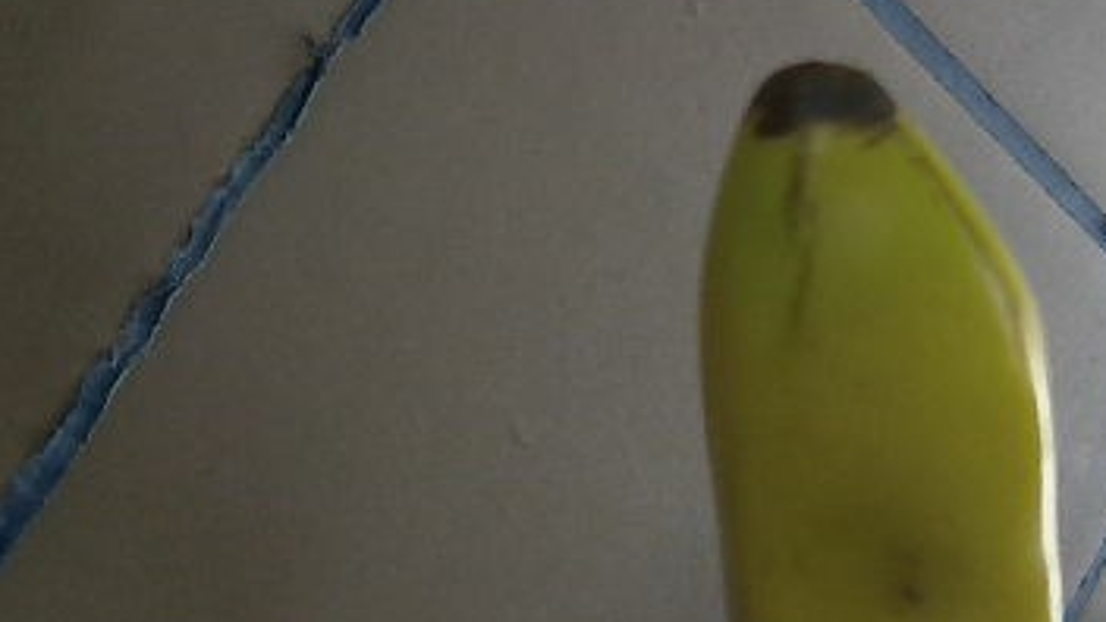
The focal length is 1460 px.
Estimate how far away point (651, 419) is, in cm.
42.2
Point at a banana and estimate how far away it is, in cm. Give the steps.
Location: (868, 325)
Edges: (714, 472), (1047, 455)
Apparent span = √((1047 − 714)² + (472 − 455)²) = 333 px
Real span ≈ 3.4 cm
Distance from the camera = focal length × real span ÷ apparent span = 1460 × 3.4 ÷ 333 = 14.9 cm
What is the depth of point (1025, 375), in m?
0.15
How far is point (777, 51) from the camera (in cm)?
42.3
